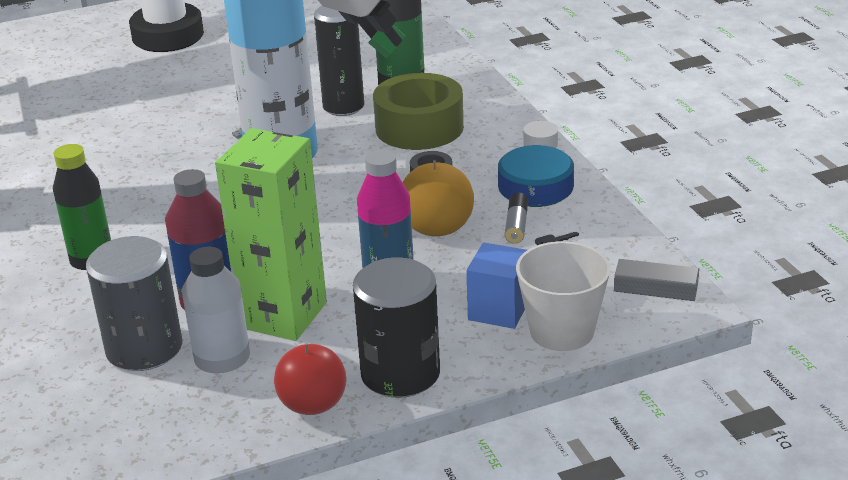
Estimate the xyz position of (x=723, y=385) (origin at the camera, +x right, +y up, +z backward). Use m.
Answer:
(0.486, -0.236, -2.168)

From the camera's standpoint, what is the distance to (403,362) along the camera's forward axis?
1.19 m

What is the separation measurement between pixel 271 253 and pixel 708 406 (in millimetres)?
1095

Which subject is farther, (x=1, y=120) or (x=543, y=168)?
(x=1, y=120)

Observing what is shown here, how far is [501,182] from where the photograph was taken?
4.874 ft

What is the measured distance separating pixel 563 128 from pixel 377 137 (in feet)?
4.37

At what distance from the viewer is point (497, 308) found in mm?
1289

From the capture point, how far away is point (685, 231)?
2547 mm

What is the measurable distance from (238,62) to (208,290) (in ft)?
1.26

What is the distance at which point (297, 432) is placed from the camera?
1.18 m

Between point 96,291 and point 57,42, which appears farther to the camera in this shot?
point 57,42

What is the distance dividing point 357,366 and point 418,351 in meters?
0.09

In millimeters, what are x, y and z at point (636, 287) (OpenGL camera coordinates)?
(211, -47, -1328)

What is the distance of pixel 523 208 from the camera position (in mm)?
1442

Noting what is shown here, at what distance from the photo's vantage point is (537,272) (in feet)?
4.22

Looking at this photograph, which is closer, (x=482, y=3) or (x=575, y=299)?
(x=575, y=299)

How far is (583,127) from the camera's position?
114.24 inches
